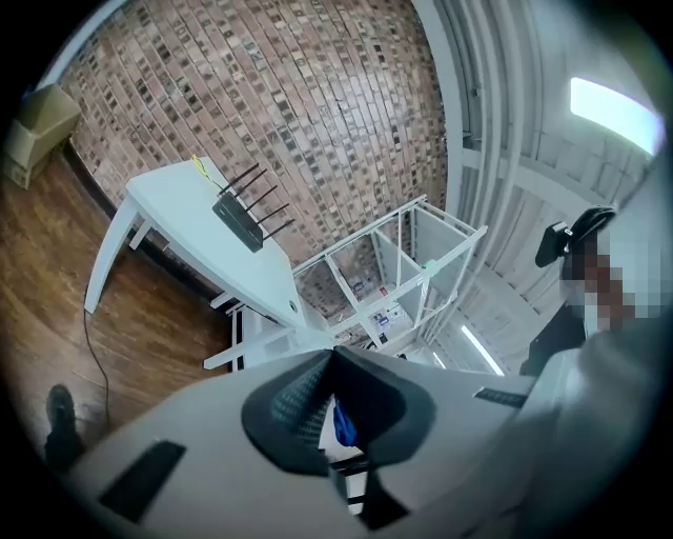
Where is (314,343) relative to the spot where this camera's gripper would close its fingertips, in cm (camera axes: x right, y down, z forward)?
(-12.9, 36.4, 71.9)

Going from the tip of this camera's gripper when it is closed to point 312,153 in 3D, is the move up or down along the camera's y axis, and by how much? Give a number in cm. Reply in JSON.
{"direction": "up", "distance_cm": 74.2}

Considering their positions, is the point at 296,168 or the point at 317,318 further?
the point at 317,318

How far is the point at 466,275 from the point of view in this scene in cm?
203.1

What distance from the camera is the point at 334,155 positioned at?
2.857ft

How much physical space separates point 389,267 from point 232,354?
1.432 metres

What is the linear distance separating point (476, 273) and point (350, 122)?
7.589ft

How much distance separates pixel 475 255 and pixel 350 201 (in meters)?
2.149

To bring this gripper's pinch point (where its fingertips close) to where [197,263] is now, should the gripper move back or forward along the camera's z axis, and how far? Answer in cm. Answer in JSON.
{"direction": "forward", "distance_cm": 25.9}

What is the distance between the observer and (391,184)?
115.2 centimetres

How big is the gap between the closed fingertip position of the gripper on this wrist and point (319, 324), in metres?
1.609

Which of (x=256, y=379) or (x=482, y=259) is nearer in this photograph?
(x=256, y=379)

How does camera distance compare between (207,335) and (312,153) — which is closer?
(312,153)

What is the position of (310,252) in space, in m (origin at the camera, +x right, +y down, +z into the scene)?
(-0.211, -0.134, 1.269)

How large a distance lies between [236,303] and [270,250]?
2.541ft

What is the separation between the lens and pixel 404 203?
131.8 cm

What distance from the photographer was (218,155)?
0.623m

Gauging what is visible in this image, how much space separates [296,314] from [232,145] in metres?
0.952

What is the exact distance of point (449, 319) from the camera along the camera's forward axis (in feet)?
10.622

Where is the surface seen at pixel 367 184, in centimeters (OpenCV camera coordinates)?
(22.7, -62.1, 108.2)

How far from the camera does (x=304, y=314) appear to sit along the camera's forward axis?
1371 mm

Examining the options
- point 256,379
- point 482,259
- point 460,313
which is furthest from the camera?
point 460,313

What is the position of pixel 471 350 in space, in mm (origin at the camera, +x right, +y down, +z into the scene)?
(3299, 1994, 2944)

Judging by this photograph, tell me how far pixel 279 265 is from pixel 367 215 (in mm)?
807

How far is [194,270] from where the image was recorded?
979mm

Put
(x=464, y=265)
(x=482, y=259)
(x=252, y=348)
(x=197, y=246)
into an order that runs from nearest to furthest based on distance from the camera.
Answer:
(x=197, y=246) → (x=252, y=348) → (x=464, y=265) → (x=482, y=259)

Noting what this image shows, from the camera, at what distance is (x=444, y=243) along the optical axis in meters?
1.189
